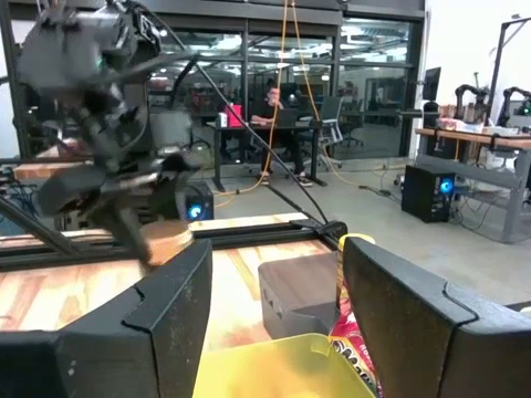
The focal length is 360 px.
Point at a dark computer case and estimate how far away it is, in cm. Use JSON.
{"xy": [429, 188], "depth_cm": 345.9}
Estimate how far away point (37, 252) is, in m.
0.701
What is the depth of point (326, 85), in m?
4.956
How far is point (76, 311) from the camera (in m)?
0.534
